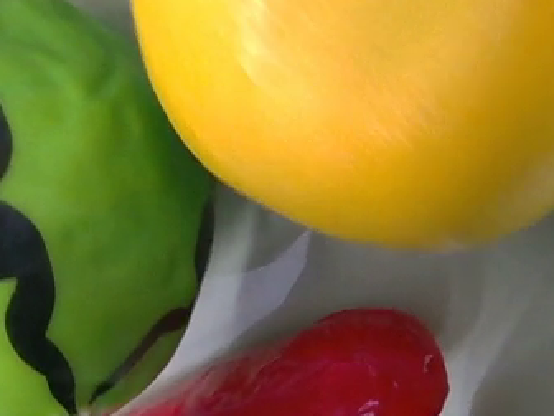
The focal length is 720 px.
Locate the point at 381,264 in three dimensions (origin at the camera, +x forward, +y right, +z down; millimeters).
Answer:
(145, 21, 12)

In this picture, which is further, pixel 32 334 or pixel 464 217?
pixel 32 334

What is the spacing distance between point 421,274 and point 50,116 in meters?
0.075

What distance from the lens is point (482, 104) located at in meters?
0.075

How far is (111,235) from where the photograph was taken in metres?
0.113

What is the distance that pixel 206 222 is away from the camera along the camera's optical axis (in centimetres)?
13.2

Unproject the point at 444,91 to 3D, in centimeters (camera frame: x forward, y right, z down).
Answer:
(7.5, 1.8, -1.2)

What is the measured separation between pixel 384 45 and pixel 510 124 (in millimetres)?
16

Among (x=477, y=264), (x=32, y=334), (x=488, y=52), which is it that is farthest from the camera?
(x=477, y=264)

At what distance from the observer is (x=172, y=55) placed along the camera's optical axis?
84 mm

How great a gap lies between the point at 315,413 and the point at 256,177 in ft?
0.188

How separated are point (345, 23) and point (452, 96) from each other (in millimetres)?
13

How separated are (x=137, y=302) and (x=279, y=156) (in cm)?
4.7

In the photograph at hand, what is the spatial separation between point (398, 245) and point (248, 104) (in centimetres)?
2.7

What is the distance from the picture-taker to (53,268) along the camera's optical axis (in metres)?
0.107

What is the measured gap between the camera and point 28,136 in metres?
0.107

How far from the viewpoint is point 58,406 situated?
0.371 ft

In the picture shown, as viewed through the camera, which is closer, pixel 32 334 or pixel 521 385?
pixel 32 334

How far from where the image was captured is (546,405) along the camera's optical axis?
13.7cm

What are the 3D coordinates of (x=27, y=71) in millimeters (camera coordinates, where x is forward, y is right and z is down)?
(111, -37, -20)

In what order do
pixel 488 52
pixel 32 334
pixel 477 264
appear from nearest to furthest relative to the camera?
pixel 488 52, pixel 32 334, pixel 477 264

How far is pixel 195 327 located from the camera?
0.555 feet

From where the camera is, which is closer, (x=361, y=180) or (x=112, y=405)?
(x=361, y=180)
